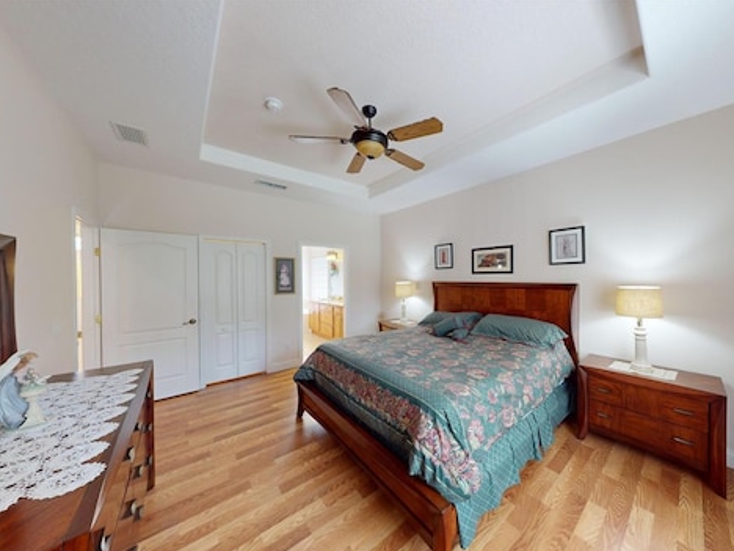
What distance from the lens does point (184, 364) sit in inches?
153

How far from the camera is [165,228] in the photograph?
3869mm

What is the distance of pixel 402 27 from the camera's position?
1.65 m

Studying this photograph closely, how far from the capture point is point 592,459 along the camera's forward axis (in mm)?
1939

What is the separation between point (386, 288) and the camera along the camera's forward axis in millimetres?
5291

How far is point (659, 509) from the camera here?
1.46 m

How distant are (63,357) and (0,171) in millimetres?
1272

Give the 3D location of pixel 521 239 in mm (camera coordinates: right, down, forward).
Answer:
(1775, -401, 3082)

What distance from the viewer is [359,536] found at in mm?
1619

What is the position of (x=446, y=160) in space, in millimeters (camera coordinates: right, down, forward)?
(871, -1174, 2975)

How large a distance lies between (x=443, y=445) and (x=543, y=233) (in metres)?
2.43

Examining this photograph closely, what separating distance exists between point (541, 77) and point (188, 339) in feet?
14.4

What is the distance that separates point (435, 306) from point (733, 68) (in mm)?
3356

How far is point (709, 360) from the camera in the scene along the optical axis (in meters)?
1.78

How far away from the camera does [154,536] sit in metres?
1.79

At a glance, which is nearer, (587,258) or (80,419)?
(80,419)

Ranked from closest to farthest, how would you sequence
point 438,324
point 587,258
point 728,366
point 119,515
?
point 119,515
point 728,366
point 587,258
point 438,324

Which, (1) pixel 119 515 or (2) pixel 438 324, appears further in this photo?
(2) pixel 438 324

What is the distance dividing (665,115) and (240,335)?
4.93 metres

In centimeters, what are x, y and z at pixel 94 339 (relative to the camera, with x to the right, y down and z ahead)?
(-264, 65, 351)

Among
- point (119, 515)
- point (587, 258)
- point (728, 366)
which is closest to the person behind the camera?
point (119, 515)

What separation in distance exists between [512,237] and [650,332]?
156cm

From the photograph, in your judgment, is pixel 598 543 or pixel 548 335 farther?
pixel 548 335
